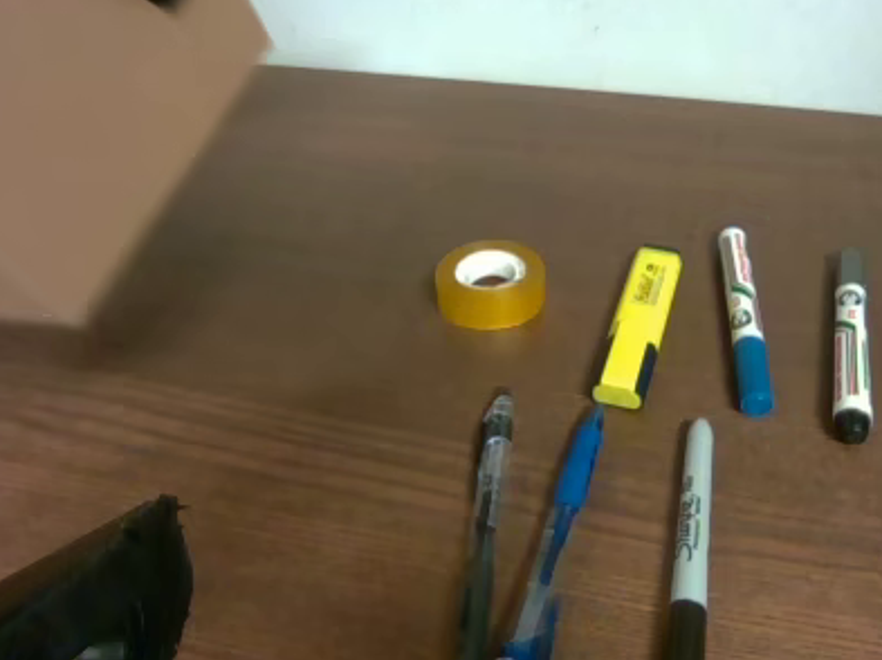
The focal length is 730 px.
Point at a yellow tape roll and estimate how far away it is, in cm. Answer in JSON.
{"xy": [492, 270], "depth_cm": 38.5}
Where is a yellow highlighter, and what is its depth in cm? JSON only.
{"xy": [647, 299], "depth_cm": 36.7}
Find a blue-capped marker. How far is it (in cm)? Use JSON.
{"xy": [746, 326], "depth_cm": 34.9}
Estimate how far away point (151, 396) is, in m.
0.327
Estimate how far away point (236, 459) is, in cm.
29.9
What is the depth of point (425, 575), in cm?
25.9
